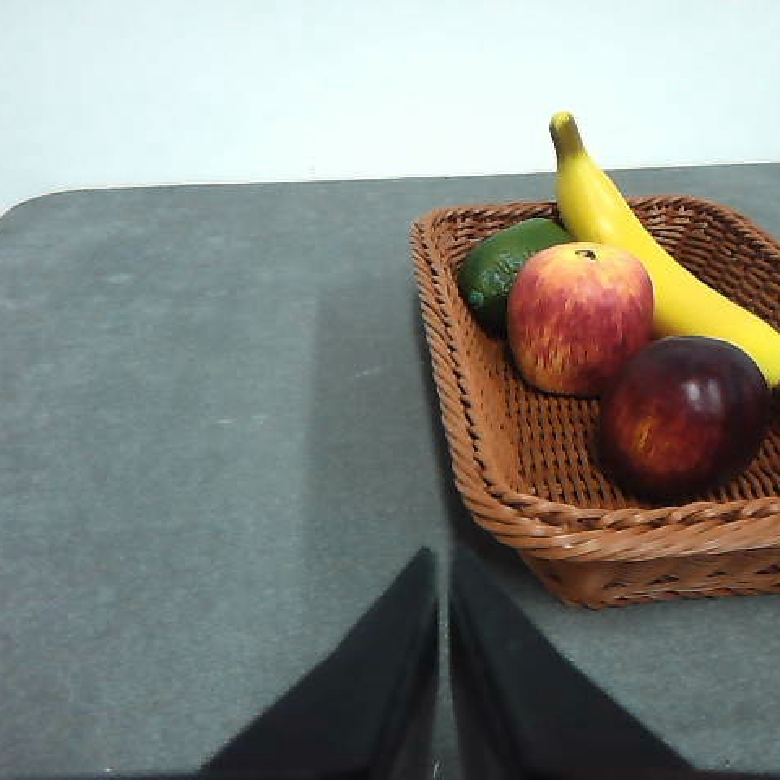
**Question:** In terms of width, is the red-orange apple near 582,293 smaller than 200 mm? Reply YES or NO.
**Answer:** YES

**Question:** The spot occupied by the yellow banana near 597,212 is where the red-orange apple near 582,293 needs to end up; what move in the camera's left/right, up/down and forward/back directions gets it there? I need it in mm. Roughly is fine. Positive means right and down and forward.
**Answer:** (23, -56, 82)

